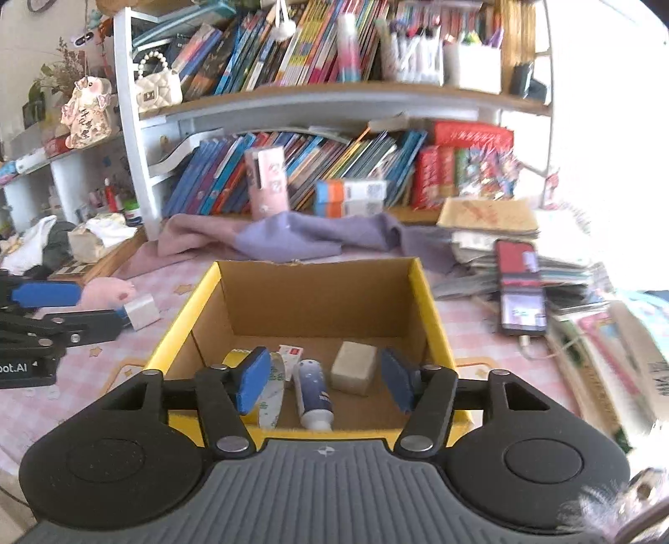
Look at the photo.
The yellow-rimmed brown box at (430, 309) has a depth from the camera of 26.5cm.
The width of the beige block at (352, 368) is 4.6cm.
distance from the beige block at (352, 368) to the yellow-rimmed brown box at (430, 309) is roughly 11.0cm
